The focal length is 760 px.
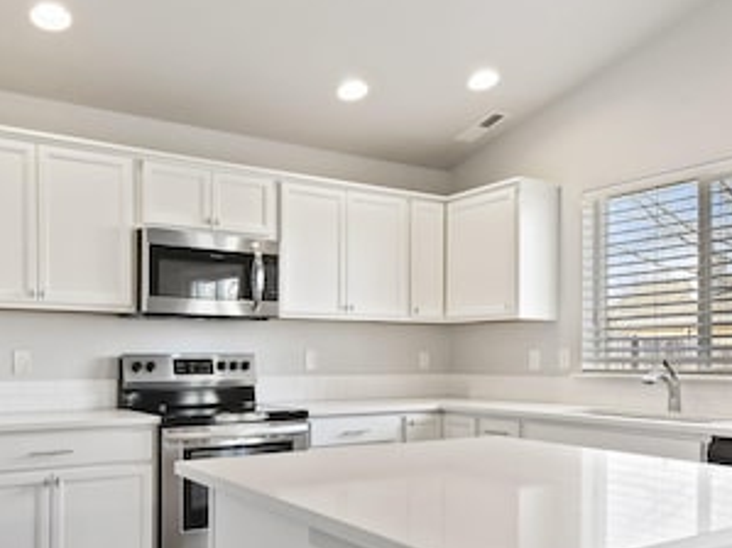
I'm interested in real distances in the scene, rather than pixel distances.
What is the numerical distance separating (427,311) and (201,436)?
1.85 m

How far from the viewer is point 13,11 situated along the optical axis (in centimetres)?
313

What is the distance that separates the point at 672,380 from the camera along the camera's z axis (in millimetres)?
3709

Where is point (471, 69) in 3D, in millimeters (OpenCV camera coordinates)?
(534, -1050, 4156)

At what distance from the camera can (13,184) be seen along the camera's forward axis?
10.8 feet

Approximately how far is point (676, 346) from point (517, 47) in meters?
1.70

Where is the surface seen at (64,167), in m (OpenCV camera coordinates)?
(-1.38, -0.48, 3.43)

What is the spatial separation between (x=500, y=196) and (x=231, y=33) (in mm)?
1785

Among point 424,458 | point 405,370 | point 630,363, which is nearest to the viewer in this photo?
point 424,458

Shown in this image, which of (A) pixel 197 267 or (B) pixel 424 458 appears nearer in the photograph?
(B) pixel 424 458

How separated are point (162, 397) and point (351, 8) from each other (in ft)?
6.77

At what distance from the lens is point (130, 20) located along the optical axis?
3.33m

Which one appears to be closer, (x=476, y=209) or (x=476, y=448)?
(x=476, y=448)

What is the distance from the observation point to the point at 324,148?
4.73 meters

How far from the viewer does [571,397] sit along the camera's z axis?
170 inches

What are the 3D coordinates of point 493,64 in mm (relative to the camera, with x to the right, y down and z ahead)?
(645, -1069, 4147)

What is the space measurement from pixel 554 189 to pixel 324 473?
325cm

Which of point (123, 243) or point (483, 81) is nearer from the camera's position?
point (123, 243)

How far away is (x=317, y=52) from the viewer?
3.80 m

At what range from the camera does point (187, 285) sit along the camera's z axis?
3710 mm

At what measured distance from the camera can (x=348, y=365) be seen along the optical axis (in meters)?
4.68

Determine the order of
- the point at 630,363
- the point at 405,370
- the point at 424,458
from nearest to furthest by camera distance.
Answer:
the point at 424,458 → the point at 630,363 → the point at 405,370

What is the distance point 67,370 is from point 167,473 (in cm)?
83
